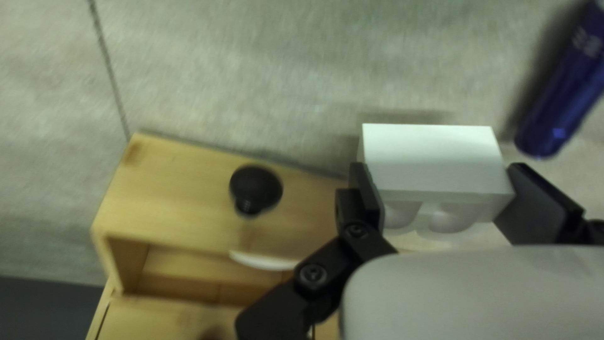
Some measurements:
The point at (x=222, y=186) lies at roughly 20.9cm from the camera.
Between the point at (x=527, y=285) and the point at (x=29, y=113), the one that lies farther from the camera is the point at (x=29, y=113).
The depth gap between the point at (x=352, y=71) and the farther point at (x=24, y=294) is 32.8cm.
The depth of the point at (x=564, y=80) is 15.2cm.
